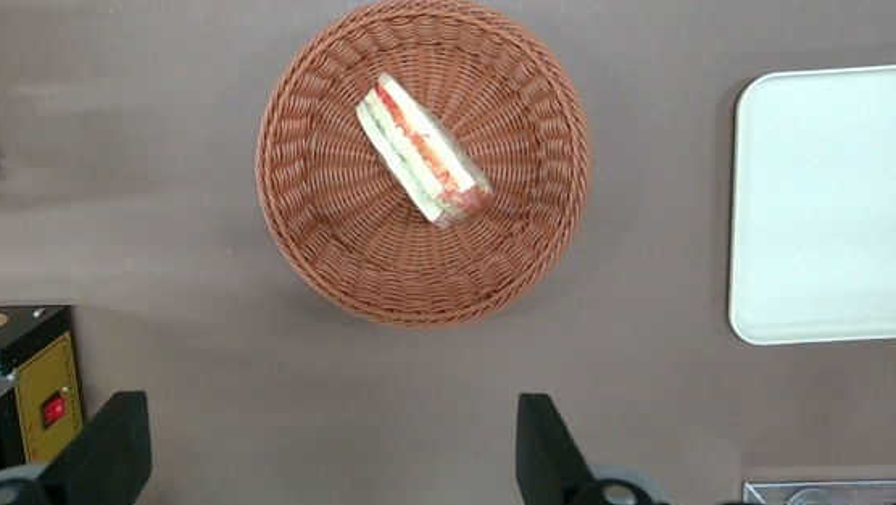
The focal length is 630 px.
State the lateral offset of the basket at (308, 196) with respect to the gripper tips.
left 5.8 centimeters
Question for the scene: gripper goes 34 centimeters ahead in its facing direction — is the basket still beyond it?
yes
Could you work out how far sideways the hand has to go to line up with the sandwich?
right 4.3 centimeters
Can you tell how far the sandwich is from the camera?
~49.7 centimeters
